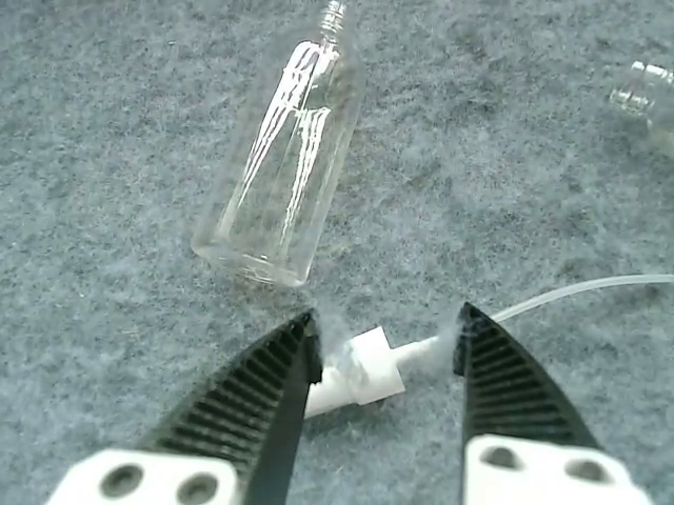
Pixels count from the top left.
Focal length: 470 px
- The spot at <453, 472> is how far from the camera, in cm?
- 16.2 centimeters
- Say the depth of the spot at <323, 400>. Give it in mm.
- 159 millimeters
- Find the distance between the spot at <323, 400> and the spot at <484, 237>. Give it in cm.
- 8.7 centimeters
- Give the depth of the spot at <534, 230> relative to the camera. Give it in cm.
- 18.4 centimeters
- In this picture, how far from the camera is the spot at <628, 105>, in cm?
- 19.6 centimeters
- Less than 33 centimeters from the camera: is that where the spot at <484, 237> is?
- yes
